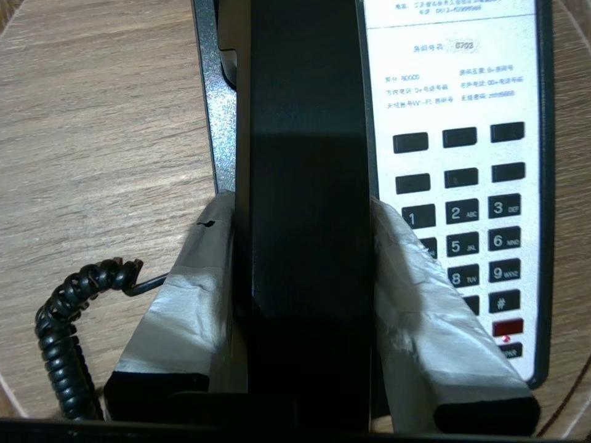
Along the camera's viewing axis, pixel x=57, y=262 is 0.204 metres out.
Looking at pixel x=80, y=195 and pixel x=567, y=337, the camera sits closer to pixel x=80, y=195.
In this photo, of pixel x=479, y=354 and pixel x=80, y=344, the one closer to the camera is pixel x=479, y=354.
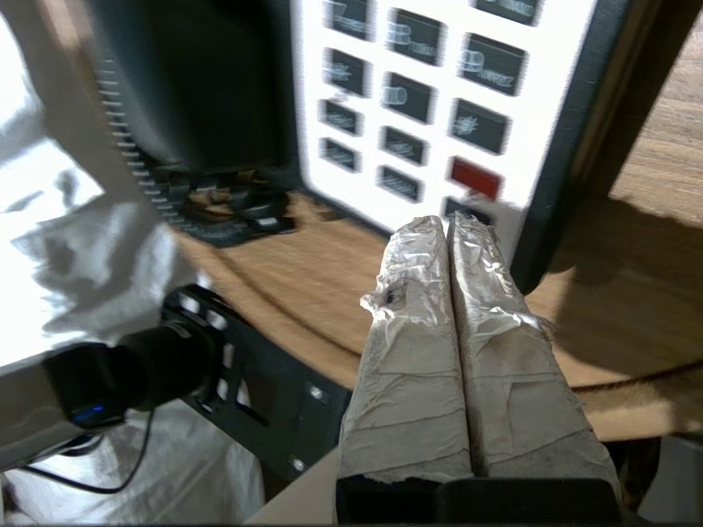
Along the camera's viewing axis, pixel x=647, y=484 is 0.541 metres out.
Looking at pixel x=435, y=431 and pixel x=367, y=211, the camera sits closer to pixel x=435, y=431.
In this photo, of pixel x=630, y=267 and pixel x=481, y=176, the one closer to the camera is pixel x=481, y=176.
